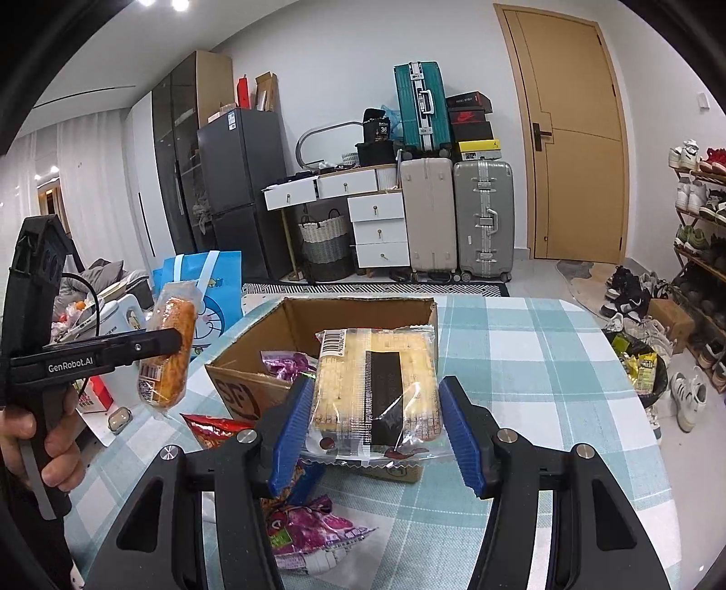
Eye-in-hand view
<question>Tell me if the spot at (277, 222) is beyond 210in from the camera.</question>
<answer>nope</answer>
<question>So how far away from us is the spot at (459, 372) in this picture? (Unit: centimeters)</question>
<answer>The spot at (459, 372) sits about 37.5cm away.</answer>
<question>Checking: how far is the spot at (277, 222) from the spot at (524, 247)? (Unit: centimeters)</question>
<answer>roughly 263.2cm</answer>
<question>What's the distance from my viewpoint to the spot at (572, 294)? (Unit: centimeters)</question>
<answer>177.6cm.</answer>
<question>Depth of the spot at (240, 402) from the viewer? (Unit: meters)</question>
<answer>Close to 0.253m.</answer>
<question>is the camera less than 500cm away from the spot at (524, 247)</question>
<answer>yep</answer>
